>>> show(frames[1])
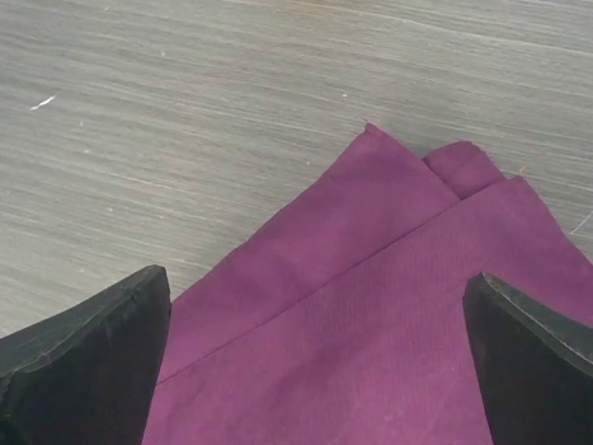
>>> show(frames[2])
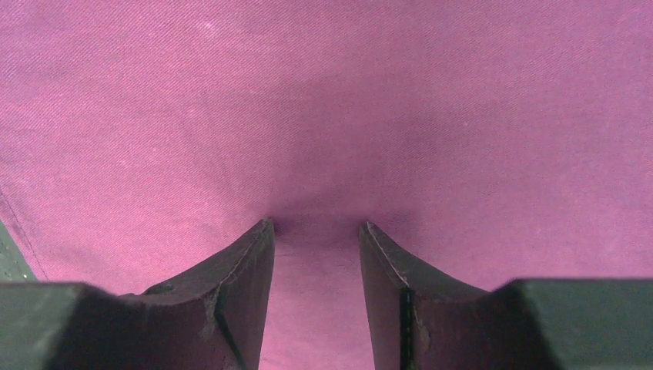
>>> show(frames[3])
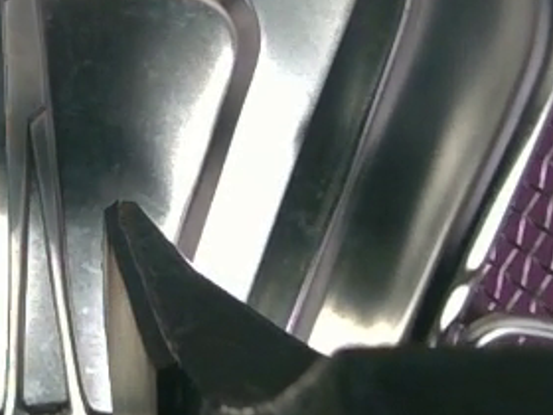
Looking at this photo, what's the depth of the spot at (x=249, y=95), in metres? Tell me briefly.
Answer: Somewhere near 0.169 metres.
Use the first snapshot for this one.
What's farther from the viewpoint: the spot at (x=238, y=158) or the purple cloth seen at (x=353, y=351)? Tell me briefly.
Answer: The spot at (x=238, y=158).
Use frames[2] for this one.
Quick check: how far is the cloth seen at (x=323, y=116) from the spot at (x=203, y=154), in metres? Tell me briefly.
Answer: roughly 0.052 metres
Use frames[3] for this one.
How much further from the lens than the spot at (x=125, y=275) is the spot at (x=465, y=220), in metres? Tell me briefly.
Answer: Estimated 0.036 metres.
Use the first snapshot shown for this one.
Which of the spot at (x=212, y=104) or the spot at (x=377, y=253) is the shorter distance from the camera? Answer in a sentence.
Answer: The spot at (x=377, y=253) is closer to the camera.
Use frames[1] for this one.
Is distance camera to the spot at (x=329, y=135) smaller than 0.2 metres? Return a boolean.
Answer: False
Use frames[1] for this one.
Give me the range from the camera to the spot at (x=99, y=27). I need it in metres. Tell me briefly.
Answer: Looks like 0.466 metres.
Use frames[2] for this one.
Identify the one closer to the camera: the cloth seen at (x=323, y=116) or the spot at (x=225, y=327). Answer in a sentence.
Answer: It looks like the spot at (x=225, y=327) is nearer.
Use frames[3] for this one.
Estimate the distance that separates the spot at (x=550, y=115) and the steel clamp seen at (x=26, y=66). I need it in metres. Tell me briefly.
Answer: Roughly 0.088 metres in a straight line.
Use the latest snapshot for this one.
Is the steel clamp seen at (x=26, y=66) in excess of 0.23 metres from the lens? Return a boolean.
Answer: False
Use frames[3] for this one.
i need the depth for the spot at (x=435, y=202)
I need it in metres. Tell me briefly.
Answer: Roughly 0.166 metres.
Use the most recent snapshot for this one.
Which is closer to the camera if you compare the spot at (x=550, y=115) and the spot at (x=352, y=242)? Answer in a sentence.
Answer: The spot at (x=550, y=115) is closer.
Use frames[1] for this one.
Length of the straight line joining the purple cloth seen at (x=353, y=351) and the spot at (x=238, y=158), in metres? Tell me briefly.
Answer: About 0.185 metres apart.
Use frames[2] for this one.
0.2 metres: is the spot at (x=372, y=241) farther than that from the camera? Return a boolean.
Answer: False
